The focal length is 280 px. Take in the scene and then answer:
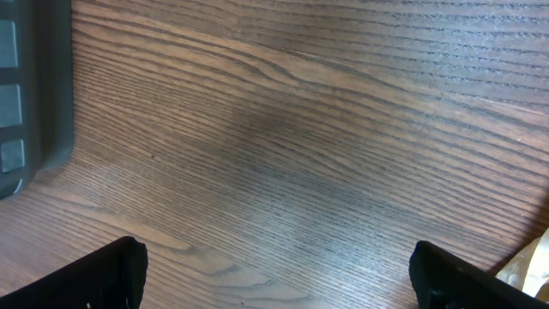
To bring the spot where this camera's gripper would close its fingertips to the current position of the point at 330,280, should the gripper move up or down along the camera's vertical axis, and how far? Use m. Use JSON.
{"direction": "down", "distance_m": 0.056}

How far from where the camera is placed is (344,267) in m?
0.194

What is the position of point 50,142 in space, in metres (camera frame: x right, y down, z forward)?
(-0.175, -0.010, 0.214)

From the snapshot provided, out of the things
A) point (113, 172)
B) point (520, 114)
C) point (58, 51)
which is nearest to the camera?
point (520, 114)

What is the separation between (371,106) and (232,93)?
0.087m

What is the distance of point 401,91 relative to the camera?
15.4 centimetres

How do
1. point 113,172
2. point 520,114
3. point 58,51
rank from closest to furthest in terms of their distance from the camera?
point 520,114
point 58,51
point 113,172

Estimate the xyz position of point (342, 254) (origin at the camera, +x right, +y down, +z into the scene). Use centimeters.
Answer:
(4.6, 6.8, 19.2)

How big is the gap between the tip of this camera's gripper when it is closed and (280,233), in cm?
10.9

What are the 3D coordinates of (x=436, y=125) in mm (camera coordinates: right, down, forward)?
(89, -16, 154)

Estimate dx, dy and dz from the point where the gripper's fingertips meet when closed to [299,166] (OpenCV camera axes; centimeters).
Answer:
(1.7, -2.7, 8.8)

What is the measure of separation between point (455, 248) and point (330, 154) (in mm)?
95

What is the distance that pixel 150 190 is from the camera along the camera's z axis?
226 mm

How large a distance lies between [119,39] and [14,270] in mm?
313

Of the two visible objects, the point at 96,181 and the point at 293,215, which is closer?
the point at 293,215

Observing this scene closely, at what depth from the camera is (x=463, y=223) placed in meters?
0.163

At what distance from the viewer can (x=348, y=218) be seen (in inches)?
7.22

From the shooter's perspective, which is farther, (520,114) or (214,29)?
(214,29)

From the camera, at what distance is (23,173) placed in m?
0.193

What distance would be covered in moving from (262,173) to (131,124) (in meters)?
0.110

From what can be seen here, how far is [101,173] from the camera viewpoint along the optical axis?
0.775 feet

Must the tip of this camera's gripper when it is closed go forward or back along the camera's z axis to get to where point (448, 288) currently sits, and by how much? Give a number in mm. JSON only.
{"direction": "back", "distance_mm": 19}

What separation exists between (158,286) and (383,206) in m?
0.213

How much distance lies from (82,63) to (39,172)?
0.124m

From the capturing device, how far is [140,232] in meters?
0.242

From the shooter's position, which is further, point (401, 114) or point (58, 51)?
point (58, 51)

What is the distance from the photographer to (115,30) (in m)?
0.195
